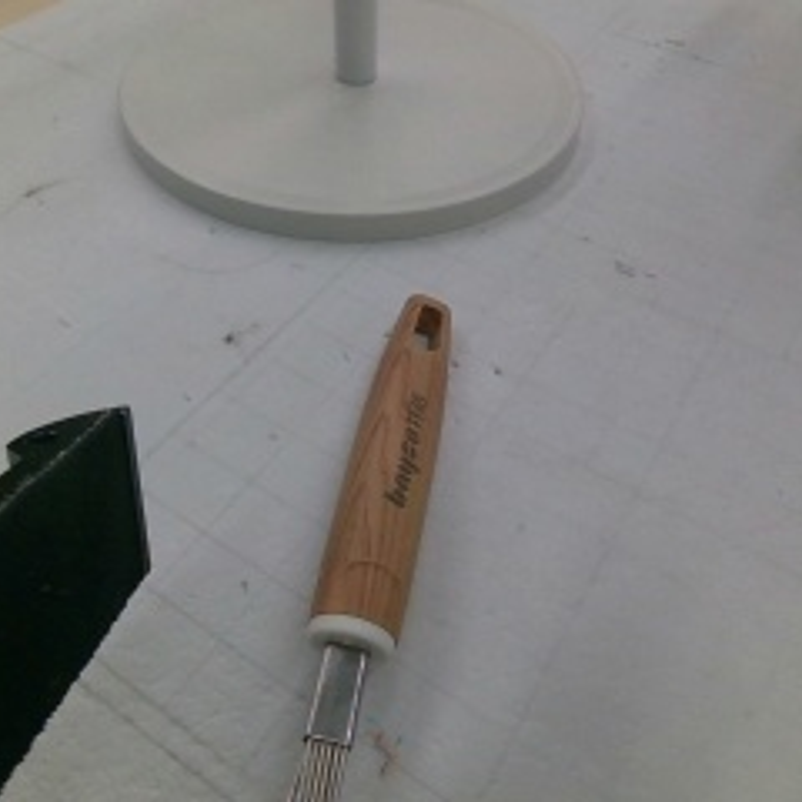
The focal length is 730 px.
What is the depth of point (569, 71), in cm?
34.7
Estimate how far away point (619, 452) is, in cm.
21.9
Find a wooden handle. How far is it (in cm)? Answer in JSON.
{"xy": [372, 543], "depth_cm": 17.1}
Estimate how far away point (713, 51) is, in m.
0.391
